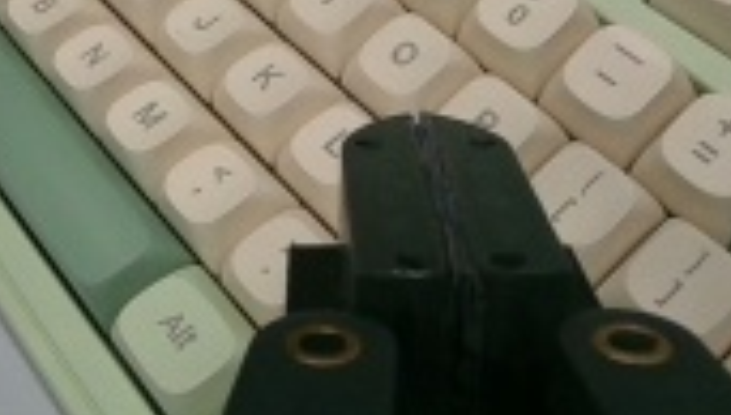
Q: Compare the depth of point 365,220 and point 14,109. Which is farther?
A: point 14,109
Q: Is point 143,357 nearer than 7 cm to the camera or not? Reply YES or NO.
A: NO
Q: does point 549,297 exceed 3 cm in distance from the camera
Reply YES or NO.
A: YES
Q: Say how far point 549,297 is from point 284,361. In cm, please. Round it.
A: 2 cm
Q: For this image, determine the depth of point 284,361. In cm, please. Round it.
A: 6 cm
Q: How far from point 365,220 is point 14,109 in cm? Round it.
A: 11 cm
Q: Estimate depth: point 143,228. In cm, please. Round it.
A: 15 cm
